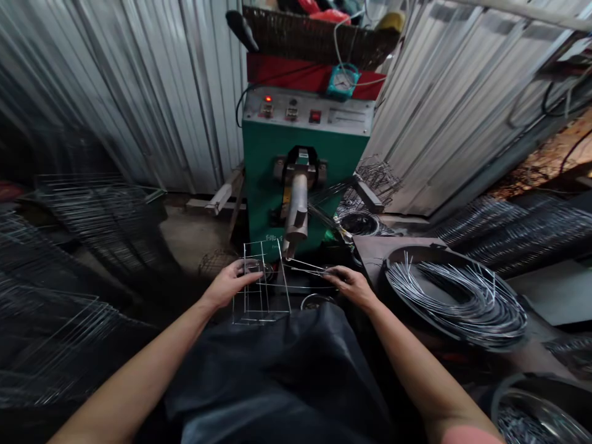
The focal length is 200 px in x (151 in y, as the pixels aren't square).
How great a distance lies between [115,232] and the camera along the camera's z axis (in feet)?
2.363

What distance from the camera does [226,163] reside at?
4.104 feet

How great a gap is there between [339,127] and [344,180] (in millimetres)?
194

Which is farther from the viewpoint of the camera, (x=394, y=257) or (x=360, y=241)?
(x=360, y=241)

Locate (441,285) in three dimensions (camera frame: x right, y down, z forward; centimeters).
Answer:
(50.6, 29.2, 66.6)

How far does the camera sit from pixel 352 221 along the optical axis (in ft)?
4.010

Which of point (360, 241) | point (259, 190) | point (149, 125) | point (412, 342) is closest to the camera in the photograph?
point (412, 342)

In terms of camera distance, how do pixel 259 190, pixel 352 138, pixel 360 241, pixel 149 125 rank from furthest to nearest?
pixel 149 125, pixel 360 241, pixel 259 190, pixel 352 138

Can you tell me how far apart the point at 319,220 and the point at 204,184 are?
1027 mm

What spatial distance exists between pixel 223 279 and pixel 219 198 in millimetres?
272

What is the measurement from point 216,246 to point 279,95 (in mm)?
1063

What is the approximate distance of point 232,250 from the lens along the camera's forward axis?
4.140 feet

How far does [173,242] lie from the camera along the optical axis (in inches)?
47.50

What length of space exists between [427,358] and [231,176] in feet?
2.280

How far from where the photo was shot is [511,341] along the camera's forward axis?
47.7 centimetres

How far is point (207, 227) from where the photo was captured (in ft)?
4.656

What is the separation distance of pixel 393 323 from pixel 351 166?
0.543 meters

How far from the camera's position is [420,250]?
0.750m

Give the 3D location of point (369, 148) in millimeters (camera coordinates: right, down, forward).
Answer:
(438, -575, 1175)

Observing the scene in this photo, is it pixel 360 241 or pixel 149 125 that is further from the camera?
pixel 149 125

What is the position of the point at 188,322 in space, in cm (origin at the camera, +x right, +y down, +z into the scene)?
(-16.7, 20.8, 30.1)

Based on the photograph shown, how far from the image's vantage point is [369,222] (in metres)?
1.207

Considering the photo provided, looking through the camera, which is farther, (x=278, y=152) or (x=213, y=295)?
(x=278, y=152)
